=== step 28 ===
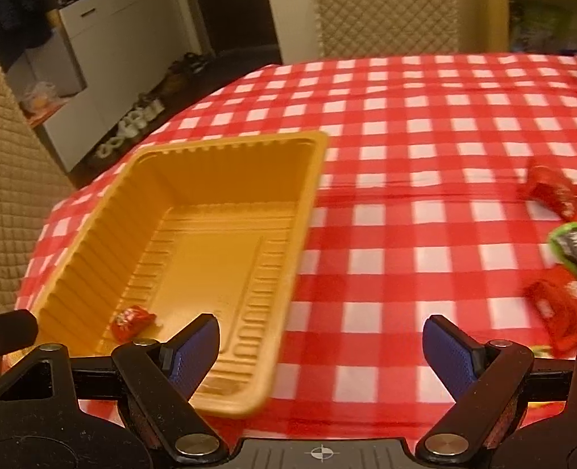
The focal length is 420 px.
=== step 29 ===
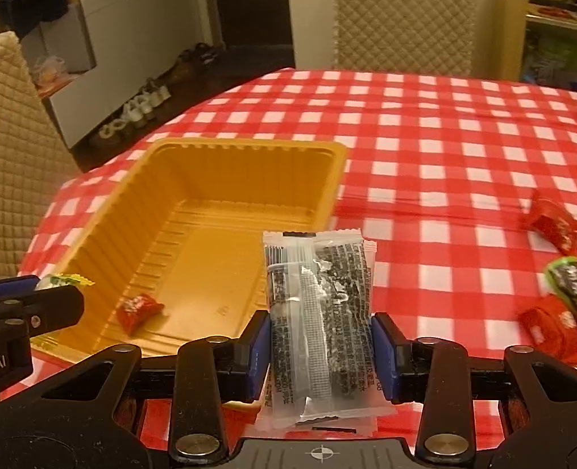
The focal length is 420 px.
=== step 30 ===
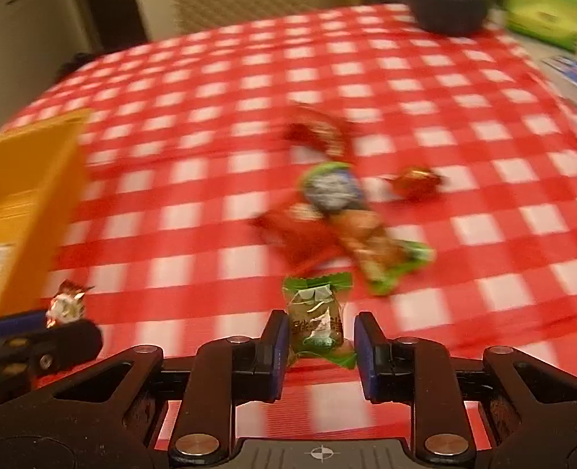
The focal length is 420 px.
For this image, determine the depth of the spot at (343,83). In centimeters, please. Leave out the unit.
44.7
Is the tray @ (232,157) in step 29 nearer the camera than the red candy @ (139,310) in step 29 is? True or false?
False
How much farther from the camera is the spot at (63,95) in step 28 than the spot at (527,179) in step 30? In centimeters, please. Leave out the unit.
175.2
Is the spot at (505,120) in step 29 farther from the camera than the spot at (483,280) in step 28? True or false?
True
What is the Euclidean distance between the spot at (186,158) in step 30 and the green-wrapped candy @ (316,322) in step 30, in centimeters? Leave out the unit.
28.9
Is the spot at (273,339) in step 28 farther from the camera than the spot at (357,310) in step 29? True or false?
True
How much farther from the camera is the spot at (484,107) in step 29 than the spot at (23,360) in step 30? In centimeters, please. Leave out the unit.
44.2
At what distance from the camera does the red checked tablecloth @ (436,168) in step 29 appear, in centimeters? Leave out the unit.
46.4
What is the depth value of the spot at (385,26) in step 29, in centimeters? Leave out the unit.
111.9
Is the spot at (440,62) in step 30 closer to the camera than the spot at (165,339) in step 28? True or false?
False
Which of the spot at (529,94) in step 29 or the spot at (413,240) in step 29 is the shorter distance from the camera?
spot at (413,240) in step 29
